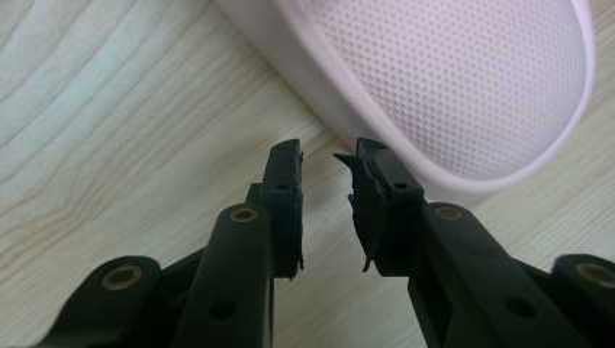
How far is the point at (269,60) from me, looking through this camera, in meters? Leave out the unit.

0.114

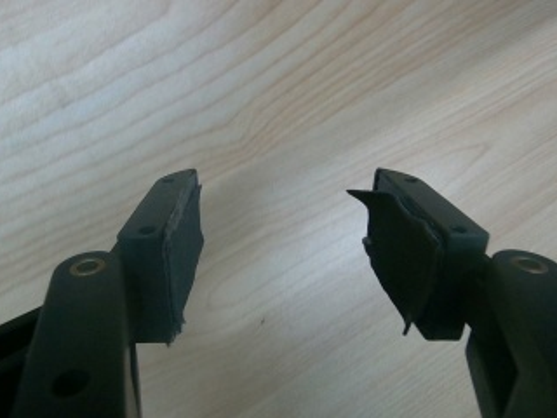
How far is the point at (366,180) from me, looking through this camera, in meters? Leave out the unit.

0.175

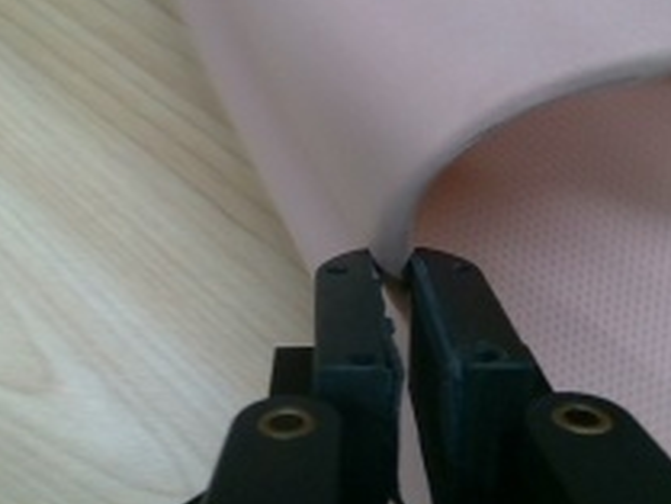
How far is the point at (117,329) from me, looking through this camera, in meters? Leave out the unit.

0.160

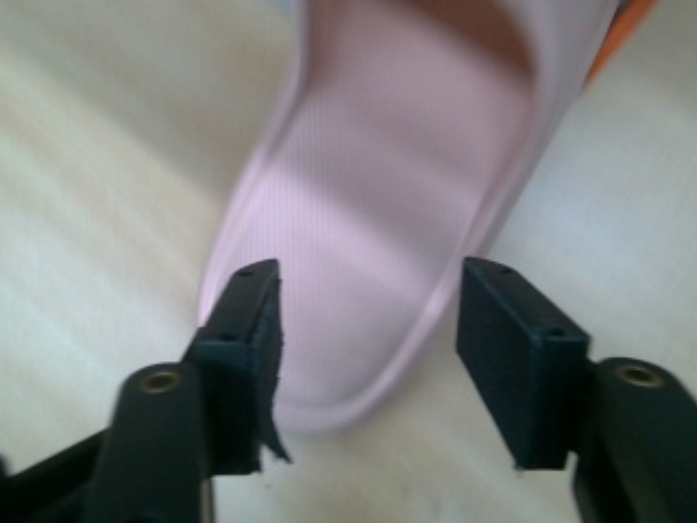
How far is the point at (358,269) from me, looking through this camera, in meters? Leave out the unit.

0.193

